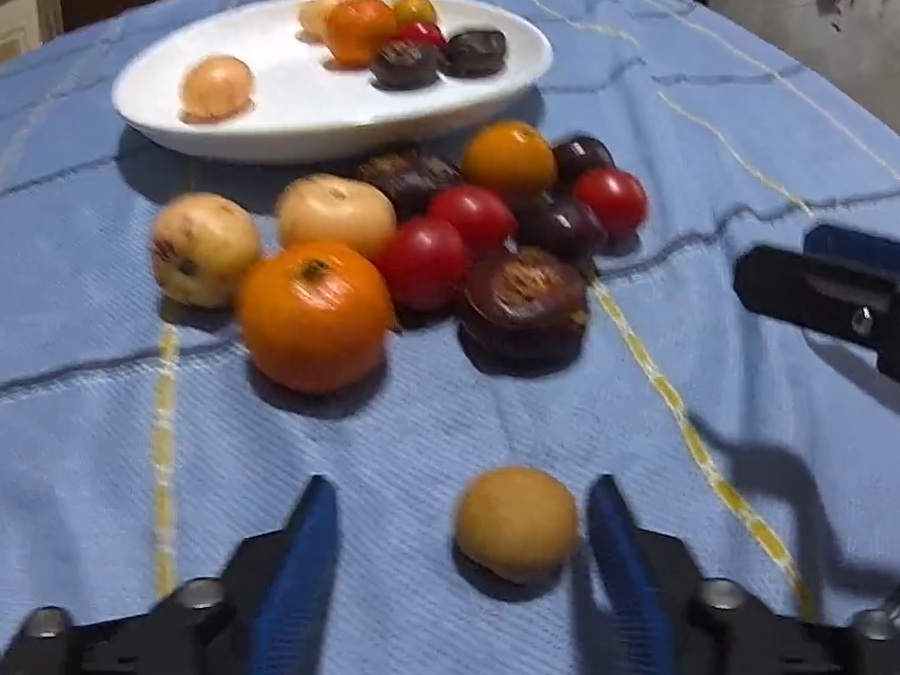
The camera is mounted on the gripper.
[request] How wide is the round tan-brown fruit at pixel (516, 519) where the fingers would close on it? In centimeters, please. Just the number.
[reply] 2.9
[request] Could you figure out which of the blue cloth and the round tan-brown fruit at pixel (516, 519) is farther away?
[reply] blue cloth
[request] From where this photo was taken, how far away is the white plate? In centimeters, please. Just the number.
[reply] 19.5
